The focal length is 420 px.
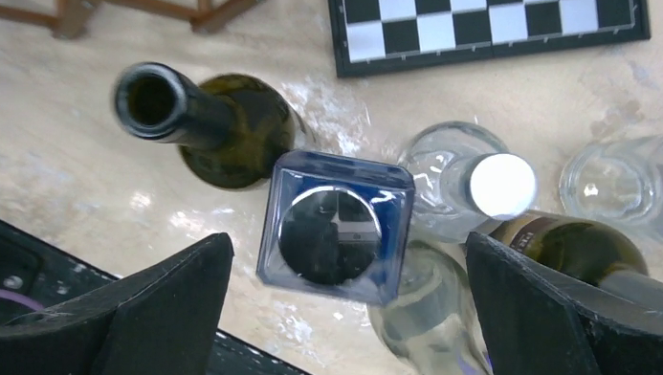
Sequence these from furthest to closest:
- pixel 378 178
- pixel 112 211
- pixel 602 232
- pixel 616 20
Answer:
pixel 112 211 → pixel 616 20 → pixel 602 232 → pixel 378 178

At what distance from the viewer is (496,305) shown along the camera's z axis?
0.111m

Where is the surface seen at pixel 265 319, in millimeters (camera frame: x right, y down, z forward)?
(-71, 143, 453)

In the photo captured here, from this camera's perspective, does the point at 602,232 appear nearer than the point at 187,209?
Yes

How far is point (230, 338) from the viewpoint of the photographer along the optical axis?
0.453 m

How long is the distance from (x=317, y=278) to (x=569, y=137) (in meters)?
0.397

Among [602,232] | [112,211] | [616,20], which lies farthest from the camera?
[112,211]

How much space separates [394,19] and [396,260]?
32.0cm

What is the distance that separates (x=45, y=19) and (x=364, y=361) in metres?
0.482

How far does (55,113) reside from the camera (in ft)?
1.529

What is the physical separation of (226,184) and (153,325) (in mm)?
168

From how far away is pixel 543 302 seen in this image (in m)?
0.083

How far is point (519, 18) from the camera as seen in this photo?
40.8 centimetres

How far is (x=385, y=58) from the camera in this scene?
1.374 feet

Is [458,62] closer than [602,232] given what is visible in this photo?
No

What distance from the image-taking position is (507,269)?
0.104 m

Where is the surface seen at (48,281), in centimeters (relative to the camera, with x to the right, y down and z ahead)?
(-31.1, 10.4, 46.6)

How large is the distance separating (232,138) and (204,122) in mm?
48

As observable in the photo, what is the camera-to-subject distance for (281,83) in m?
0.447

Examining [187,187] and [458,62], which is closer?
[458,62]

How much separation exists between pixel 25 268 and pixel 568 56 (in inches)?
24.58

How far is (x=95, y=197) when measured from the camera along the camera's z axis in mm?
464

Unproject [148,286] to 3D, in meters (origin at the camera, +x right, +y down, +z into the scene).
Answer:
(-0.042, 0.023, 0.098)
